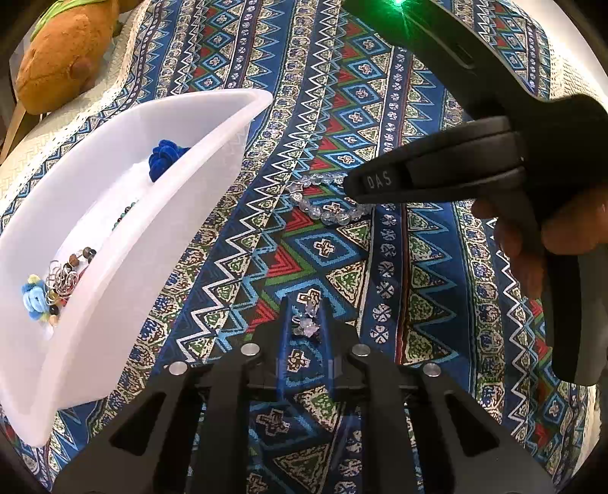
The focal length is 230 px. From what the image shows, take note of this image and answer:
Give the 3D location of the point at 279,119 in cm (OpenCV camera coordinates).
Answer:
(-2.7, -15.2, 24.6)

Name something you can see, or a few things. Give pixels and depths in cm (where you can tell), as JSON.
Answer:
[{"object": "patterned cloth", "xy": [342, 243], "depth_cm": 15.3}, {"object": "orange-brown plush toy", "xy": [65, 57]}, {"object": "plain pale cover", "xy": [57, 124]}]

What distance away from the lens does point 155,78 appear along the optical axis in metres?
0.247

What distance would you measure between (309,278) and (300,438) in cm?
9.0

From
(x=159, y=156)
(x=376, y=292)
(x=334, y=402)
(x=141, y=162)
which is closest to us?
(x=334, y=402)

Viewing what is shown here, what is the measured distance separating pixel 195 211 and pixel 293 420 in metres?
0.130

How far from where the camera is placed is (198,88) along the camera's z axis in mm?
251

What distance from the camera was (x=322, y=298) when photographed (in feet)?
0.415

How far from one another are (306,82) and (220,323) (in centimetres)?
27.5

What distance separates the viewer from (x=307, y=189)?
0.606 feet

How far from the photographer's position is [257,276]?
138 mm

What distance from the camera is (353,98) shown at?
0.766 ft

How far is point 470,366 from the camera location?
0.325 feet

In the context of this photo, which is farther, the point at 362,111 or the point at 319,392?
the point at 362,111

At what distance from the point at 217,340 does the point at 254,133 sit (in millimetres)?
219

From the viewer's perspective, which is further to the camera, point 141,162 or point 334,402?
point 141,162

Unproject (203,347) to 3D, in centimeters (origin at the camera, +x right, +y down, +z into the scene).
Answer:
(-5.4, 5.4, 10.9)

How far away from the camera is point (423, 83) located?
0.687 ft
